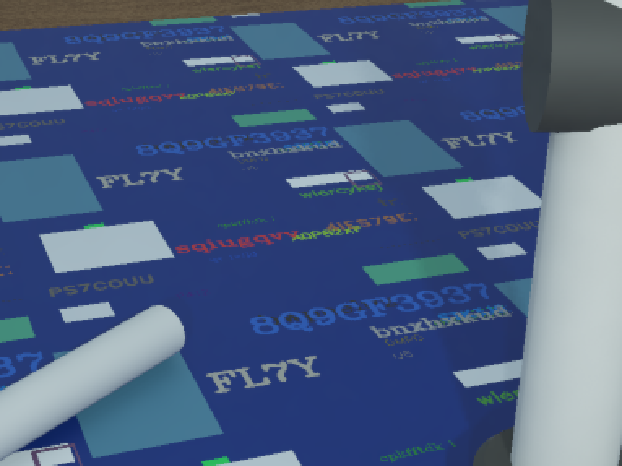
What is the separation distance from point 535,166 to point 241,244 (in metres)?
0.225

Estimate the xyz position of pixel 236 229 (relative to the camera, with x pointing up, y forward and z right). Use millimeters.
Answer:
(2, 759, -43)

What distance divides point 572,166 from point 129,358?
0.803 feet

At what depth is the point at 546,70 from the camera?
41.4cm

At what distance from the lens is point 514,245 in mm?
753

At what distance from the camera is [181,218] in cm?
77.0

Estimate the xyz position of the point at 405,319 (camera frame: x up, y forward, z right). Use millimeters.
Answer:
(-44, 674, 48)

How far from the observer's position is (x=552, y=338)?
1.522 feet

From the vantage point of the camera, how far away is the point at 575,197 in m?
0.439

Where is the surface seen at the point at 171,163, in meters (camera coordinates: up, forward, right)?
(0.044, 0.842, -0.089)

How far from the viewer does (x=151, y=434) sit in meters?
0.576

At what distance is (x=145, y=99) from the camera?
0.942 metres

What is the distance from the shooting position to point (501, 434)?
523 mm

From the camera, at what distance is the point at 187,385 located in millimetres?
611
